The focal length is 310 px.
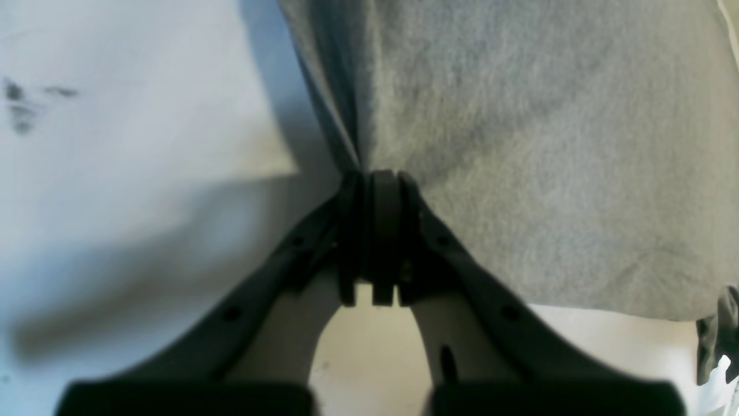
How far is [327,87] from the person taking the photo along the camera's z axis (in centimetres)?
11.7

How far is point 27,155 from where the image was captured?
3.37 inches

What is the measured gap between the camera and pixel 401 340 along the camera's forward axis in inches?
5.58

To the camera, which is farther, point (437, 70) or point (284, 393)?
point (437, 70)

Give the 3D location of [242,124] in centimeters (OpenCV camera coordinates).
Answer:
(-4.7, -3.1, 11.0)

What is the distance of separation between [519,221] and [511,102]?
6.0cm

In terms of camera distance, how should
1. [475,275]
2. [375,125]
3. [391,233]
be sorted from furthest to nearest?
1. [375,125]
2. [391,233]
3. [475,275]

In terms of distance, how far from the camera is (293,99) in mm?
117

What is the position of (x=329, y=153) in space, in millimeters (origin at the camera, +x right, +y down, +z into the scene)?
(-17, -22, 120)

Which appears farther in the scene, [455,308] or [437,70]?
[437,70]

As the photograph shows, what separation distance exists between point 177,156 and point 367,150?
0.065 meters

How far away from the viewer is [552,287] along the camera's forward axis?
6.93 inches

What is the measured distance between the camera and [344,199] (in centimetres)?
9.8

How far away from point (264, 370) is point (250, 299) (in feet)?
0.047

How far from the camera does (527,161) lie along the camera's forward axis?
162 mm

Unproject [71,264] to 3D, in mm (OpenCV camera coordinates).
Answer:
(-89, 15, 90)

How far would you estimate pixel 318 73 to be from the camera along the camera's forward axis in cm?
11.6

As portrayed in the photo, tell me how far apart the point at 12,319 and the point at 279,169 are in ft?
0.280

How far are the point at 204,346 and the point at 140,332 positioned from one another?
0.205 feet

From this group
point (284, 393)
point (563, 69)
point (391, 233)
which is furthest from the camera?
point (563, 69)

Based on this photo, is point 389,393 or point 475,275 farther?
point 389,393

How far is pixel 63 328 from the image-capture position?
0.293 feet

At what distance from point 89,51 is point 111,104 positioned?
0.62 inches
